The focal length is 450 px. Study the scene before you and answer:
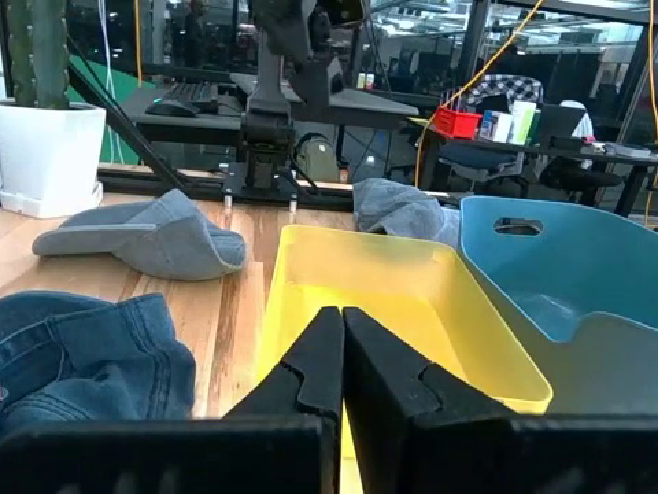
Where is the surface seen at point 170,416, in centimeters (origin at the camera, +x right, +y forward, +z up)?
(-10.5, 28.6, -11.2)

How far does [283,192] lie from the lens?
2.486 feet

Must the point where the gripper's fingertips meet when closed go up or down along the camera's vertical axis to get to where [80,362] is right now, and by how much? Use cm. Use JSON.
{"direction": "down", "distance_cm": 6.2}

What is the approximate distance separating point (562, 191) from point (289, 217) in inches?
147.25

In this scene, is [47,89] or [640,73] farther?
[640,73]

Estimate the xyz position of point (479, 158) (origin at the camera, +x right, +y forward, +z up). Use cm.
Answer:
(106.0, 321.5, 62.9)

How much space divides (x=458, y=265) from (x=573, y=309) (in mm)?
154

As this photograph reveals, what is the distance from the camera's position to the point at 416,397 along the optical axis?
6.3cm

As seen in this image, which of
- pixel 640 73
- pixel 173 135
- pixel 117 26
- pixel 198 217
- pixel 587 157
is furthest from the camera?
pixel 640 73

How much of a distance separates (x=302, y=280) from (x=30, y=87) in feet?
1.388

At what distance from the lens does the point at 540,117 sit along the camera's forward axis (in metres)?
2.525

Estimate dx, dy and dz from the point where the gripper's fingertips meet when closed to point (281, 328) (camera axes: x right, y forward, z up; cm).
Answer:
(-4.9, 30.9, -5.9)

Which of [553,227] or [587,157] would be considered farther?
[587,157]

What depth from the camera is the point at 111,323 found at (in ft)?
0.942

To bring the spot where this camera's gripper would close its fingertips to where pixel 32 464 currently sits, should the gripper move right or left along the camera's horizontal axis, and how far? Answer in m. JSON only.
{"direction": "left", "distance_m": 0.028}

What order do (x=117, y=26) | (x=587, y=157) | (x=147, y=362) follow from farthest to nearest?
1. (x=117, y=26)
2. (x=587, y=157)
3. (x=147, y=362)

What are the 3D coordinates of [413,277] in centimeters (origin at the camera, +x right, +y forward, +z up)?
(9.3, 50.3, -3.4)

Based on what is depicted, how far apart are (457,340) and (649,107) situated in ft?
13.919

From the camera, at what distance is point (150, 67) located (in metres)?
3.102

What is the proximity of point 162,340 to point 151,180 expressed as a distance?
1.620ft

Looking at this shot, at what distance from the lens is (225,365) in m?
0.359

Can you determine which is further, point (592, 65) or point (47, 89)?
point (592, 65)

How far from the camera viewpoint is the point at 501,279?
49.6 cm

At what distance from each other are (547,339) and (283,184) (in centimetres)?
54.4

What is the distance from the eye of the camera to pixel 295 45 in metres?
0.423

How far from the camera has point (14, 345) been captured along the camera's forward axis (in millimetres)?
290

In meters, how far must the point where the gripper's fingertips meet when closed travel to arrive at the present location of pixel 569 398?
0.261
